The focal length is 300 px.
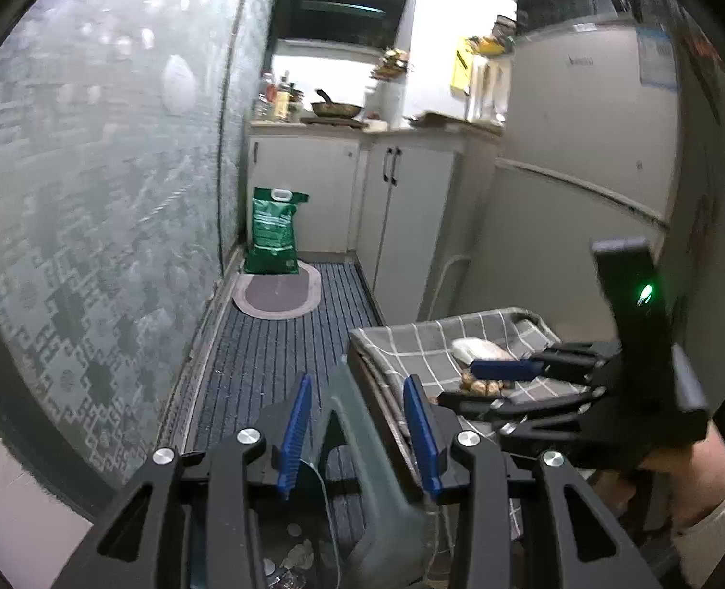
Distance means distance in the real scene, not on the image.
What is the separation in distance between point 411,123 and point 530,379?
0.807 meters

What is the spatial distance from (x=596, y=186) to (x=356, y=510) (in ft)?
2.433

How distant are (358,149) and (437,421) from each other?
4.736 feet

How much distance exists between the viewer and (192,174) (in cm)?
62.9

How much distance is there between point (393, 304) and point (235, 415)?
0.599 meters

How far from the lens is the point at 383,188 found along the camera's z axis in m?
1.121

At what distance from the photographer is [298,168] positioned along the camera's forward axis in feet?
4.328

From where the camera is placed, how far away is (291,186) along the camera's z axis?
4.443 feet

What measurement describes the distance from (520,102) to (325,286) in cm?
112.5

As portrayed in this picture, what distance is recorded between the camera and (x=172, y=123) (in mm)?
441

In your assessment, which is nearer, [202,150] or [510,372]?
[510,372]

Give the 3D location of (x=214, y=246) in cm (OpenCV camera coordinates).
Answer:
(-50.9, -17.0, 92.2)

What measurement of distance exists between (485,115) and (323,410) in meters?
1.472

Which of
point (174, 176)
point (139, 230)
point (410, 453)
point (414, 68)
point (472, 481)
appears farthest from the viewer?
point (414, 68)

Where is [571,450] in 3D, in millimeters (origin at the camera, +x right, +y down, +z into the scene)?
(95, 69, 94)

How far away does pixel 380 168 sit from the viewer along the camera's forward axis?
114.7cm

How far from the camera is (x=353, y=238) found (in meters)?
1.569

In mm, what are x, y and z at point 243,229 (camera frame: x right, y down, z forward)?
(-639, -355, 1480)

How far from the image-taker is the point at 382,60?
1.185m

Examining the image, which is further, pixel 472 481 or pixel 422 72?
pixel 422 72

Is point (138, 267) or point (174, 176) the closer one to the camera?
point (138, 267)

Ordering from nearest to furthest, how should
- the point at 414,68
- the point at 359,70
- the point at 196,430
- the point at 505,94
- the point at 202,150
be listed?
the point at 196,430
the point at 202,150
the point at 505,94
the point at 414,68
the point at 359,70

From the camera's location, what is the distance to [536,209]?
427 millimetres
